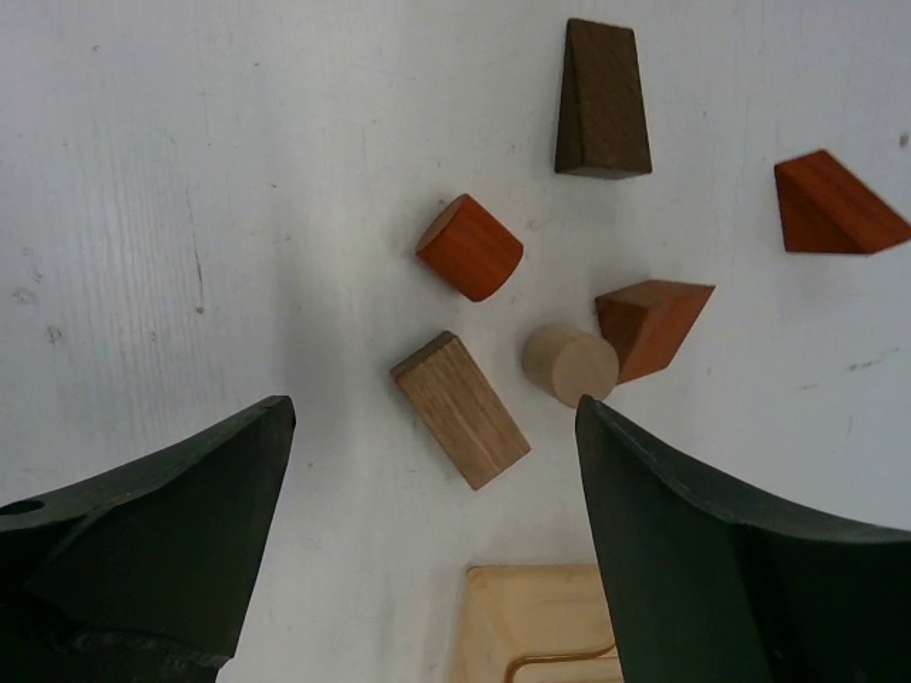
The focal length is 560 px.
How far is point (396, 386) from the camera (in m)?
0.226
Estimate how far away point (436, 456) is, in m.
0.236
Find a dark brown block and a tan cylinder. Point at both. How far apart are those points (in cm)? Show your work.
Dark brown block: pixel (602, 134), depth ≈ 20.8 cm
Tan cylinder: pixel (567, 362), depth ≈ 21.2 cm
Gap in the image plane ≈ 8.6 cm
Depth gap = 21.2 - 20.8 = 0.4 cm
Distance = √(gap in the image plane² + depth gap²) = √(8.6² + 0.4²) = 8.6 cm
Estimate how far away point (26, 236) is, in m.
0.183
